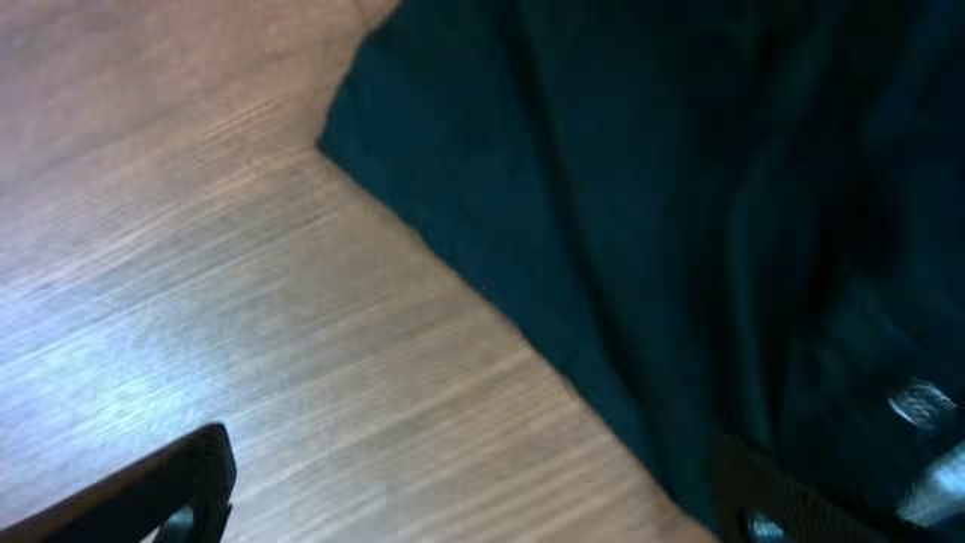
depth reading for the dark fabric at pixel column 668, row 165 - 22.6 cm
alignment offset from the gripper axis to the dark fabric at pixel column 668, row 165 - 8.7 cm right, then 2.2 cm up
